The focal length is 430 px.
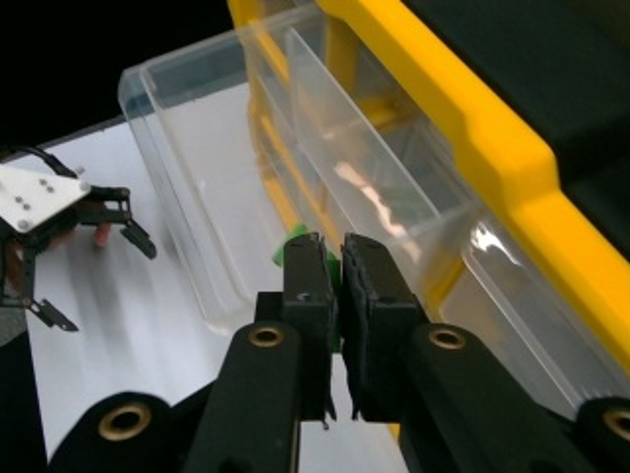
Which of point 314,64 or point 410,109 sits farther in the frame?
point 410,109

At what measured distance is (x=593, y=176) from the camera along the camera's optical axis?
0.127m

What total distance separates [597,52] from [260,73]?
13.0 centimetres

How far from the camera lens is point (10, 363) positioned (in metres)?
0.486

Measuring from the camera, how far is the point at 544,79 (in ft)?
0.440

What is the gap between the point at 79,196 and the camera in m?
0.328

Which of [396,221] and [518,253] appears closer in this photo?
[518,253]

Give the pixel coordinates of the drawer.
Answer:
(197, 198)

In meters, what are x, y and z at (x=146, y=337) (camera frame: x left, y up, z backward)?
(0.167, -0.101, -0.414)

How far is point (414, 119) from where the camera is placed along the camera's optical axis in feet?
0.934

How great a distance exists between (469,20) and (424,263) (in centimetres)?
8.5

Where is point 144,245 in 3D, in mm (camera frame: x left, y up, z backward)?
(162, -8, -396)

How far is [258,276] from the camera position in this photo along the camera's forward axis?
0.447 m

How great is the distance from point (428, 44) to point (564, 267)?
8.1 cm

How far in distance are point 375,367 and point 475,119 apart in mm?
86

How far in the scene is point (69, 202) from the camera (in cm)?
32.4

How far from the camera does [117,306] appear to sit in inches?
16.93
